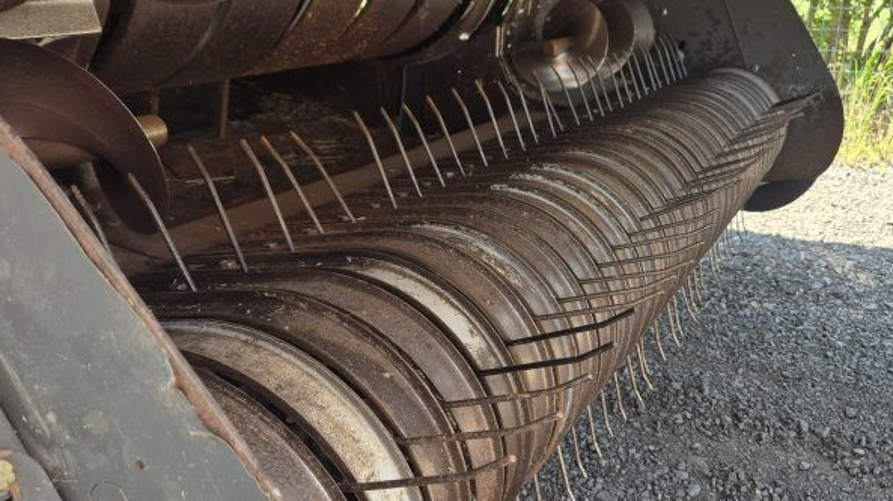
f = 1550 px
- depth of the steel roller at [463, 319]
Report lengths in m. Number only.
= 2.63
